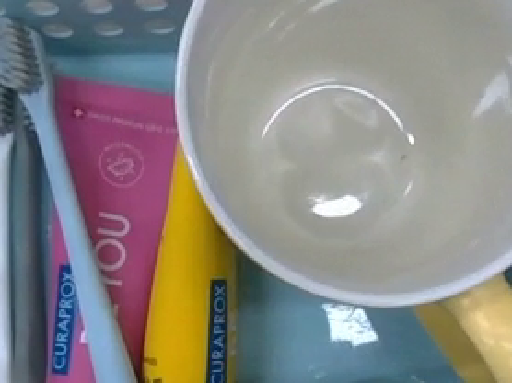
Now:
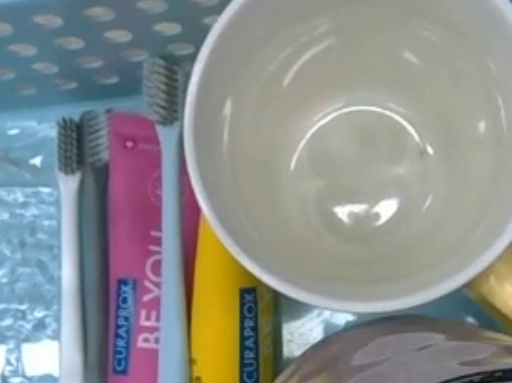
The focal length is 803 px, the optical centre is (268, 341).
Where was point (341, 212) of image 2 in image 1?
[309, 201]
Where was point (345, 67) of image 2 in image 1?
[341, 41]
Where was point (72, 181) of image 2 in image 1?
[3, 144]
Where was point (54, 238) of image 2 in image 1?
out of view
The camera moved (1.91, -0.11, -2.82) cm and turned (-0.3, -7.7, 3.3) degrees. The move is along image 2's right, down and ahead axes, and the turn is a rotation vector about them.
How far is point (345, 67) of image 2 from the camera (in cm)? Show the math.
In image 1: (341, 41)
Lens distortion: small
Corrected for the turn = (341, 41) rotated by (0.3, 7.7, -3.3) degrees = (434, 23)
Parallax in x = 434 - 345 = 89 px
Pixels from centre = 434 - 268 = 166 px
Depth = (focal length * move right - pixels from centre * move ahead) / parallax = (803 * 1.91 - 166 * (-2.82)) / 89 = (1533.73 - (-468.12)) / 89 = 2001.85 / 89 = 22.5 cm
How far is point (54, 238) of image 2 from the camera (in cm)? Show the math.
In image 1: out of view, so can't triangulate
Estimated depth: about 29.2 cm
